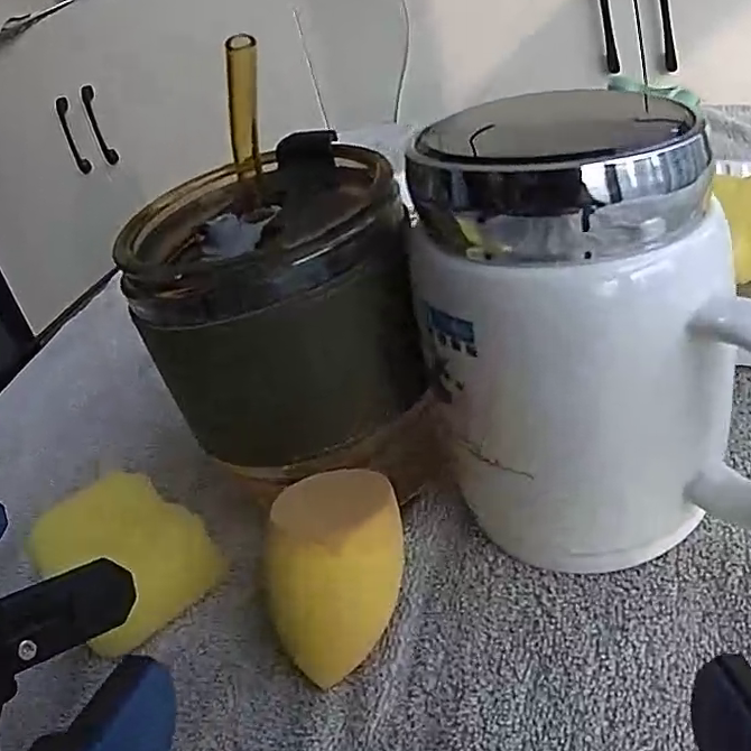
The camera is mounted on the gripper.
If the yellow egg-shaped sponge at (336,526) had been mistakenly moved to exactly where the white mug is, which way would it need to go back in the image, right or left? left
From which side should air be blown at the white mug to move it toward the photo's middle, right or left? right
